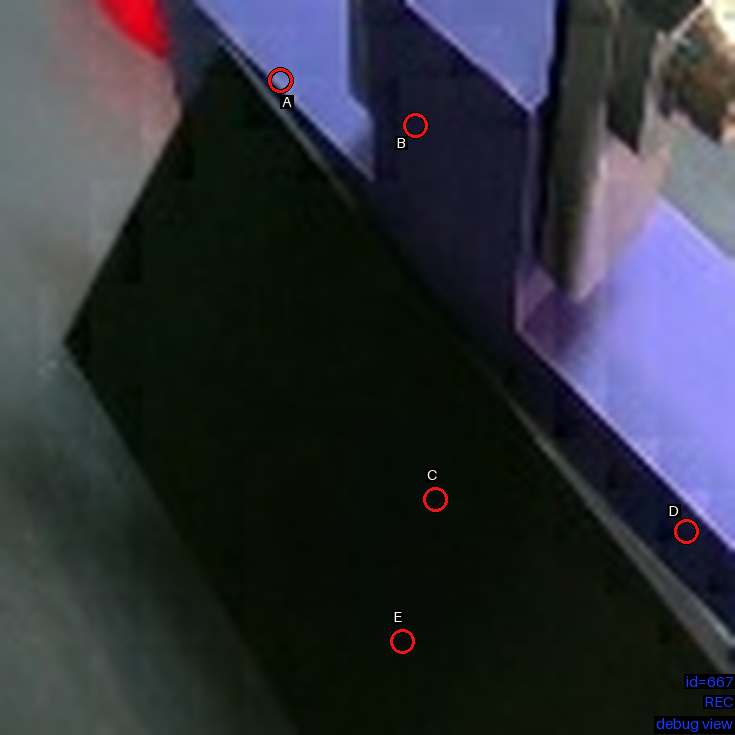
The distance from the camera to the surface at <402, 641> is 14.3cm.
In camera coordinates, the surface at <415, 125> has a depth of 14.0cm.
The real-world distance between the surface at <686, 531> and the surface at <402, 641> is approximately 4.1cm.
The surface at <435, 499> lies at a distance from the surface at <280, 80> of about 6.3cm.
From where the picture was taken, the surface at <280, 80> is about 17.1cm away.
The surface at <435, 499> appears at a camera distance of 14.3cm.
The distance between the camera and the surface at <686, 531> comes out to 13.5cm.
